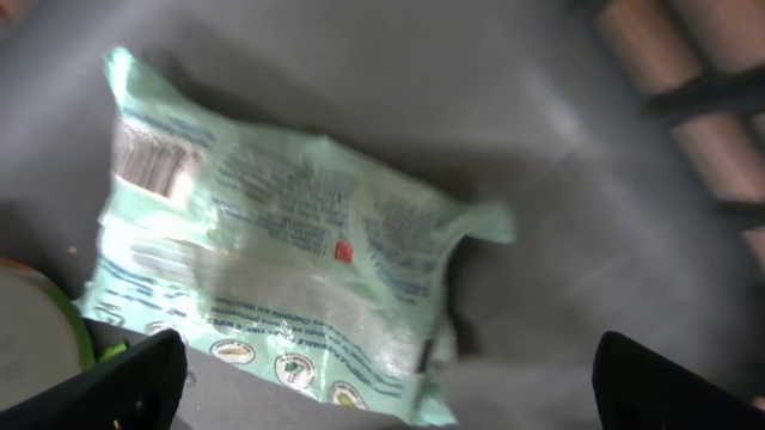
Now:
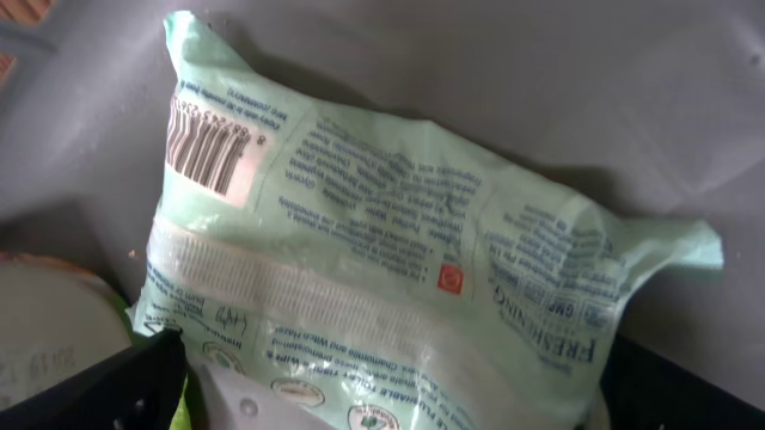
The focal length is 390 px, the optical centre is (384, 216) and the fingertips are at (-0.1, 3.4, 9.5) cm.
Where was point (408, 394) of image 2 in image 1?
[319, 342]
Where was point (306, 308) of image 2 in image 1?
[237, 282]
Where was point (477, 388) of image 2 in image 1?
[365, 327]
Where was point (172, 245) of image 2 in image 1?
[126, 239]
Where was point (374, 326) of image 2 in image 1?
[290, 291]
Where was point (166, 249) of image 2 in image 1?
[120, 242]
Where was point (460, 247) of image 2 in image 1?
[348, 229]
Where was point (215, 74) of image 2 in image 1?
[155, 103]
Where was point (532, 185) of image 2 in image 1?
[397, 182]
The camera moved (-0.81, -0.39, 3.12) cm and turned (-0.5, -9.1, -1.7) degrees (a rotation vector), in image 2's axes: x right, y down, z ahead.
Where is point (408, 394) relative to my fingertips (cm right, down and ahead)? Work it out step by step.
Same point in image 1: (319, 342)
Lens distortion: small
Corrected for the turn = (319, 342) rotated by (0.5, 9.1, 1.7) degrees = (378, 335)
Shift in y = 335 − 394 = -59 px
Pixels from centre = 335 − 216 = 119 px
Depth = (focal length × move down − pixels from centre × move ahead) ÷ shift = (390 × (-0.39) − 119 × 3.12) ÷ (-59) = (-152.1 − 371.28) ÷ (-59) = -523.38 ÷ (-59) = 8.9 cm
Right of the camera = (x − centre x) × depth ÷ focal length = (408 − 384) × 8.9 ÷ 390 = 0.5 cm
Down from the camera = (y − centre y) × depth ÷ focal length = (394 − 216) × 8.9 ÷ 390 = 4.1 cm
From the fingertips = (right, down, depth) − fingertips = (0.5, 4.1, 8.9) − (-0.1, 3.4, 9.5) = (0.6, 0.7, -0.6) cm
Would closing now pinch that exact spot? yes
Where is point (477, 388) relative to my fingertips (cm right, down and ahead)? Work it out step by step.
Same point in image 1: (365, 327)
Lens distortion: small
Corrected for the turn = (365, 327) rotated by (0.5, 9.1, 1.7) degrees = (424, 324)
Shift in y = 324 − 388 = -64 px
Pixels from centre = 324 − 216 = 108 px
Depth = (focal length × move down − pixels from centre × move ahead) ÷ shift = (390 × (-0.39) − 108 × 3.12) ÷ (-64) = (-152.1 − 336.96) ÷ (-64) = -489.06 ÷ (-64) = 7.6 cm
Right of the camera = (x − centre x) × depth ÷ focal length = (477 − 384) × 7.6 ÷ 390 = 1.8 cm
Down from the camera = (y − centre y) × depth ÷ focal length = (388 − 216) × 7.6 ÷ 390 = 3.4 cm
From the fingertips = (right, down, depth) − fingertips = (1.8, 3.4, 7.6) − (-0.1, 3.4, 9.5) = (1.9, 0.0, -1.9) cm
Would closing now pinch that exact spot? yes
